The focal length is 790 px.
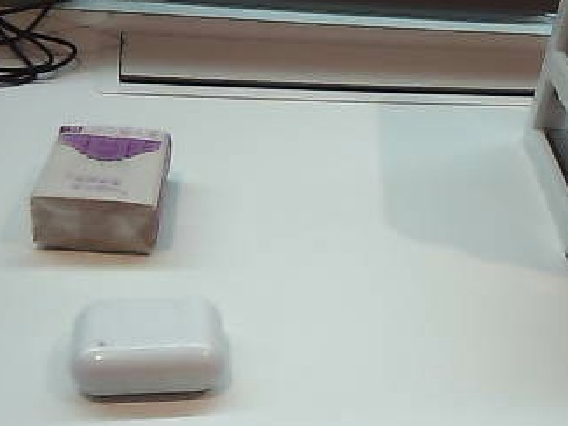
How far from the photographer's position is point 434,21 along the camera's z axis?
2.230ft

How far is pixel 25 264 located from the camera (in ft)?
1.213

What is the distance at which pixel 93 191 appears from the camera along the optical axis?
1.223 ft

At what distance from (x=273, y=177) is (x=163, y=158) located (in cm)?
7.3

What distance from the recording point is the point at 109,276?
36.6 centimetres

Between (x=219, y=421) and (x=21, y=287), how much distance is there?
118 millimetres

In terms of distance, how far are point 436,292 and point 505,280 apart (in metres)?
0.040

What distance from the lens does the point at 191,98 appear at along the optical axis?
1.776 ft

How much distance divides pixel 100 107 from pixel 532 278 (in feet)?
0.942

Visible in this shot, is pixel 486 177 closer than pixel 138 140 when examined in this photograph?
No

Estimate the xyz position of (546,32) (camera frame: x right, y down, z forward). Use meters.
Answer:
(0.228, -0.157, 0.694)

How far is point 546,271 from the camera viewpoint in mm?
392

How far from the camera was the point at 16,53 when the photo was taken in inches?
22.76

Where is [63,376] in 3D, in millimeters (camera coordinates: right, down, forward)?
(-84, 63, 308)

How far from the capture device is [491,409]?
0.996 feet

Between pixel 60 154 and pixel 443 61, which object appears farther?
pixel 443 61

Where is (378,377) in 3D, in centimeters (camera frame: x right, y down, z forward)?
(3.8, 6.7, 31.7)

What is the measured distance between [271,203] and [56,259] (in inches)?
4.57

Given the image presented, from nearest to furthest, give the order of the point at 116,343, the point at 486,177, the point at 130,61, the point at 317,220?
the point at 116,343
the point at 317,220
the point at 486,177
the point at 130,61

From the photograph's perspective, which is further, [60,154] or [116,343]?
[60,154]

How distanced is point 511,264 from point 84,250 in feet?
0.686

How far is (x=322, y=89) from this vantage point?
57.1 centimetres

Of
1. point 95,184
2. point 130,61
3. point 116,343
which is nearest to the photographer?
point 116,343
